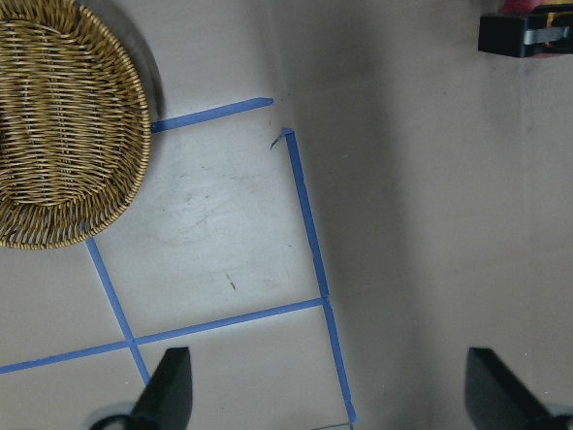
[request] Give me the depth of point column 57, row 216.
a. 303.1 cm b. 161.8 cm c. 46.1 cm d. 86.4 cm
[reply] c
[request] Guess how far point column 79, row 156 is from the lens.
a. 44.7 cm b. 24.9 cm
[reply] a
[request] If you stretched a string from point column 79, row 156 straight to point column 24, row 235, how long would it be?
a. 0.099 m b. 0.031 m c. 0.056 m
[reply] a
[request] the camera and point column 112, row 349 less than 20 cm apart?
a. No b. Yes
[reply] a
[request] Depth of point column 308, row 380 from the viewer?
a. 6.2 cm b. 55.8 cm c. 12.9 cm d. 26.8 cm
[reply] b
